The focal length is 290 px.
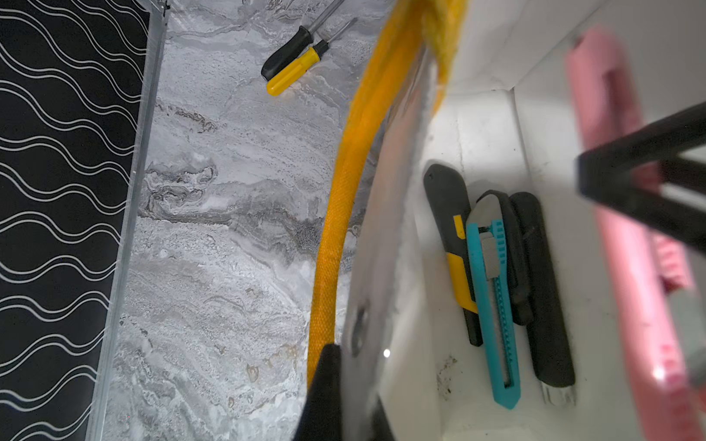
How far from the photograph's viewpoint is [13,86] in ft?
0.981

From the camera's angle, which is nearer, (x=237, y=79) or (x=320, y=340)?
(x=320, y=340)

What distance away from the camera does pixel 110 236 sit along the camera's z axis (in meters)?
0.381

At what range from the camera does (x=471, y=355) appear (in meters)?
0.268

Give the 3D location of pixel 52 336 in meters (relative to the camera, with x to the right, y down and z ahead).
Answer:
(-0.337, 0.121, 0.327)

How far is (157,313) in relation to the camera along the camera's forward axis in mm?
343

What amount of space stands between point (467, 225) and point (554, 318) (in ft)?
0.316

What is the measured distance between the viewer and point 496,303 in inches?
9.78

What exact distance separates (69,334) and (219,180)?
0.779ft

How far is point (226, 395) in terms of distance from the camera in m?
0.309

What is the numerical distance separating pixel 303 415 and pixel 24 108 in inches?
17.96

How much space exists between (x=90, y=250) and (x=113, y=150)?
5.18 inches

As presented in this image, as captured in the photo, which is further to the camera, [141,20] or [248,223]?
[141,20]

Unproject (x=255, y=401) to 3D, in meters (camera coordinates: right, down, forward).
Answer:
(-0.098, 0.169, 0.302)

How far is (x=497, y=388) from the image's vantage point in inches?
9.73

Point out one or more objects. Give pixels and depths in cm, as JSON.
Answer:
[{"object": "pink art knife", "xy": [630, 267], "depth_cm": 10.3}]

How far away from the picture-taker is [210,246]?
1.122ft
